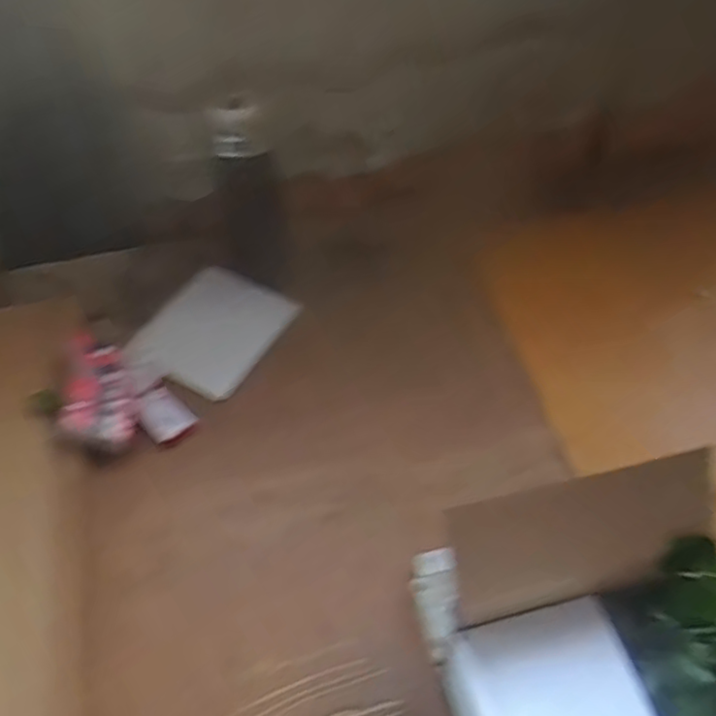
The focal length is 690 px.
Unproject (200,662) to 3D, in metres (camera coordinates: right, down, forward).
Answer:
(-0.147, 0.284, 0.641)

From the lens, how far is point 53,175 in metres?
0.862

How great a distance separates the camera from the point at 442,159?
90.7cm

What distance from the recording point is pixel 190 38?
2.571 feet

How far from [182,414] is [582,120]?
0.706 meters

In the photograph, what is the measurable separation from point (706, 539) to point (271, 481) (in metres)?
0.439

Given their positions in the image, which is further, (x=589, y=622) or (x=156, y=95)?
(x=156, y=95)

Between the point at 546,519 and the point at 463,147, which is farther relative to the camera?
the point at 463,147

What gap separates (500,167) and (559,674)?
63.0 cm

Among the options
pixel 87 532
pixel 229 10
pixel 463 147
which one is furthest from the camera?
pixel 463 147

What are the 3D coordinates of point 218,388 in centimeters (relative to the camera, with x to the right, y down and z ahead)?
(-17.2, 3.8, 84.8)

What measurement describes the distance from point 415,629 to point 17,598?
0.389 metres

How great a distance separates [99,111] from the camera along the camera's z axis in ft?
2.690

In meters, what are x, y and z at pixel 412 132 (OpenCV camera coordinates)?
(0.070, -0.287, 0.875)

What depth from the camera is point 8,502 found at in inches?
28.05

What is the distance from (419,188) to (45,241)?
1.652 ft

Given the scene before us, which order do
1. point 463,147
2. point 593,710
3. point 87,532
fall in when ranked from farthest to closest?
point 463,147
point 87,532
point 593,710

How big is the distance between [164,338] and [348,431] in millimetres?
255

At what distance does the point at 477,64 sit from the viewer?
84.6cm

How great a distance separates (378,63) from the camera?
81.3cm

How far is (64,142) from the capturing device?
839 millimetres

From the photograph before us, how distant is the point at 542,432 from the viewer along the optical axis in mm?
776

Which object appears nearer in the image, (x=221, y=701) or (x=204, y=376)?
(x=221, y=701)
